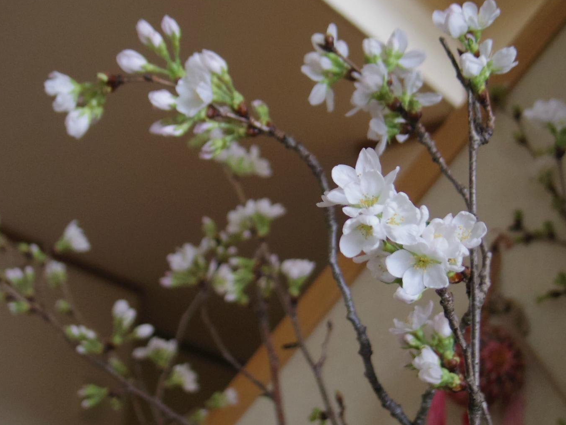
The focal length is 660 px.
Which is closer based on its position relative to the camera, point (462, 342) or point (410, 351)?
point (462, 342)

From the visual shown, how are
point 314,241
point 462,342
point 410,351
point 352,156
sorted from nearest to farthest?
point 462,342
point 410,351
point 352,156
point 314,241

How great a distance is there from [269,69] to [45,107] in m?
0.55

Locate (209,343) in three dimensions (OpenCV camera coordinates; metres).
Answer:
(-0.34, 0.61, 3.05)

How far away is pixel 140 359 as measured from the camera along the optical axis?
282 centimetres

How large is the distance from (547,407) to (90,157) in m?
1.29

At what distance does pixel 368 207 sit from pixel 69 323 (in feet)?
6.85

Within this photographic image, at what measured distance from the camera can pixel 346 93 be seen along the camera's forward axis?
1.57 metres

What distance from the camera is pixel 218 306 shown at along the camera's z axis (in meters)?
2.61

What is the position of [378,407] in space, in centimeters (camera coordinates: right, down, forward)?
(16, 33, 112)

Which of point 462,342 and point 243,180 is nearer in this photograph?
point 462,342

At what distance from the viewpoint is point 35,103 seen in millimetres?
1575

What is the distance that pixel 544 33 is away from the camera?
1.16 m

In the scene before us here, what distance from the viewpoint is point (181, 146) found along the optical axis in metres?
1.75

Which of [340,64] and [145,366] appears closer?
[340,64]

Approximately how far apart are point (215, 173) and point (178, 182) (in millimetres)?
119

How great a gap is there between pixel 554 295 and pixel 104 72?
1060 millimetres

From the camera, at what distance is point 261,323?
116 centimetres

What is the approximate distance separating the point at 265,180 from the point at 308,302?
677mm

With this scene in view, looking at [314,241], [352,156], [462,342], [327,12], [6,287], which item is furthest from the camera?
[314,241]

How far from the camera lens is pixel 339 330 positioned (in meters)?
1.22

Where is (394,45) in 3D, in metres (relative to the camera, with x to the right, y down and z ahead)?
(0.11, -0.16, 0.65)

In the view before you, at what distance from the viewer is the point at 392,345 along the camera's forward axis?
1.13 meters
